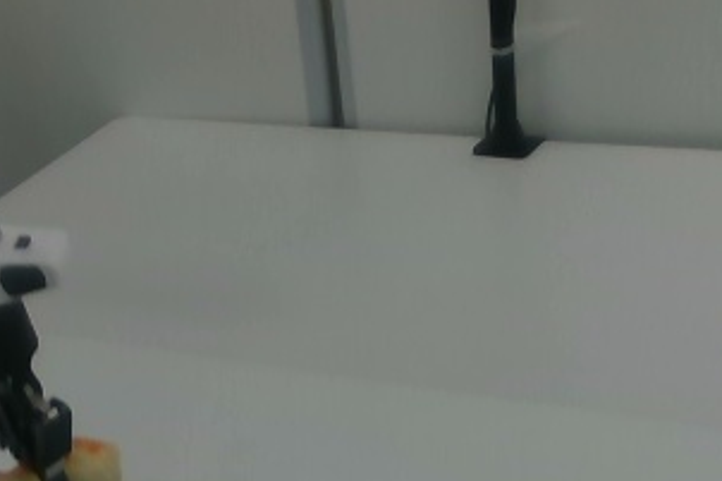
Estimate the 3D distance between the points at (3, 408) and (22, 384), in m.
0.029
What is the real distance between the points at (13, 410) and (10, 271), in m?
0.123
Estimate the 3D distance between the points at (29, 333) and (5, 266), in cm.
7.6
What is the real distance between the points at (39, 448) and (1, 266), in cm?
15.2
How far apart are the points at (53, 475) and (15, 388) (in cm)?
9.2
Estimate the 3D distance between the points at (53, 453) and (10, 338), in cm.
10.1
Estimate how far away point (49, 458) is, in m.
1.130
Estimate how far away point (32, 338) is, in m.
1.113
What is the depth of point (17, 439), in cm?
113.3
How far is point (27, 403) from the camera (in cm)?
110.6
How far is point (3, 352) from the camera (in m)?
1.089
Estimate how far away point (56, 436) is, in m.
1.116
